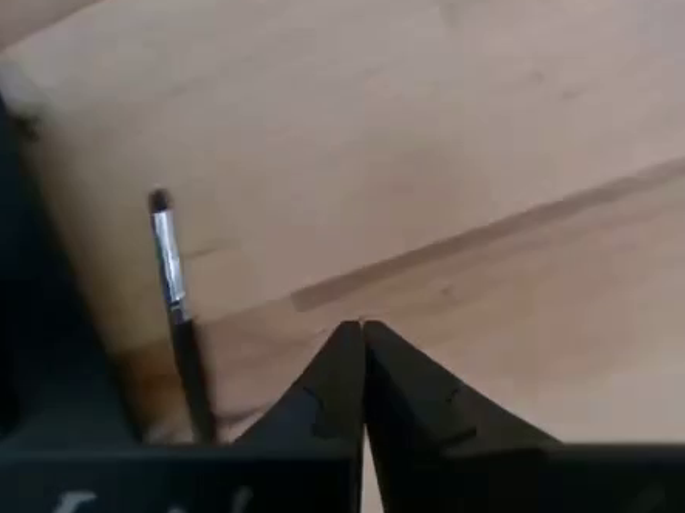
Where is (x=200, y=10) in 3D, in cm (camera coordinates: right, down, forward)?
(-3.7, -6.4, 12.8)

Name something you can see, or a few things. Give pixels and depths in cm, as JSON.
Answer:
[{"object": "thin brush", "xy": [173, 309], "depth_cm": 14.0}]

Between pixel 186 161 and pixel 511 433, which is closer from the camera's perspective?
pixel 511 433

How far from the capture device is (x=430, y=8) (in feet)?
0.403

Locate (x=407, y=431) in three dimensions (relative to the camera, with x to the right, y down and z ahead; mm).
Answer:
(9, 24, 70)

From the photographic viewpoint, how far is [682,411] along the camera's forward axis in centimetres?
13.1

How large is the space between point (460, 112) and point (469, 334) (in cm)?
5.7

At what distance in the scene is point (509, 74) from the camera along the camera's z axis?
12.3 centimetres

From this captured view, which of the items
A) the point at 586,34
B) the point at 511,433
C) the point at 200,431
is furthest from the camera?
the point at 200,431

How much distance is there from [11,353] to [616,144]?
0.161 meters

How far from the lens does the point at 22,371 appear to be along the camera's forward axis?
0.413ft

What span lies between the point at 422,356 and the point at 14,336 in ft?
0.346

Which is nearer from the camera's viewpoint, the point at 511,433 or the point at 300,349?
the point at 511,433

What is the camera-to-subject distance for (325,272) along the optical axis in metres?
0.135

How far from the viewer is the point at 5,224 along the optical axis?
12.1cm

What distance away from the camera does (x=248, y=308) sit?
0.454 ft

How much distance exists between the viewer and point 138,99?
133 mm

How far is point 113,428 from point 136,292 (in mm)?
37
